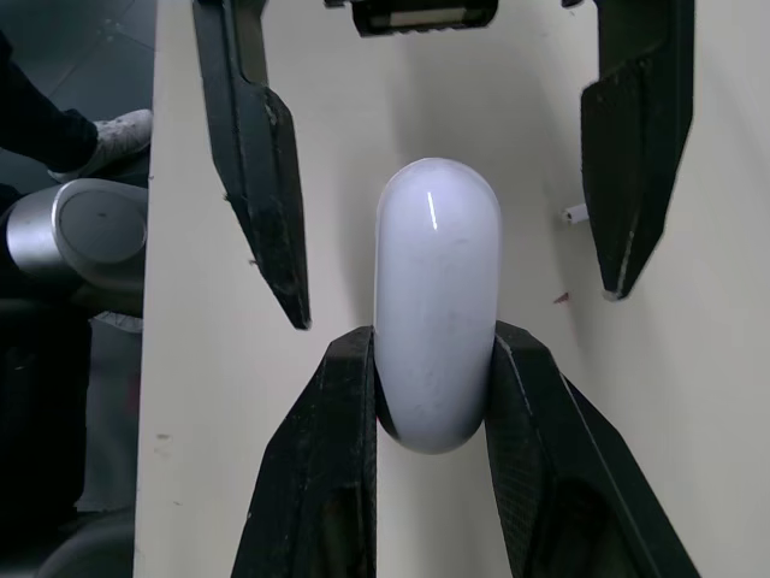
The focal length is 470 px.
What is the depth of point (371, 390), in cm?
7.6
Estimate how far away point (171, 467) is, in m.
0.173
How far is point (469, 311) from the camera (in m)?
0.075
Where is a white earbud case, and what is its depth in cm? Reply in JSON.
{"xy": [437, 302], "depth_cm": 7.3}
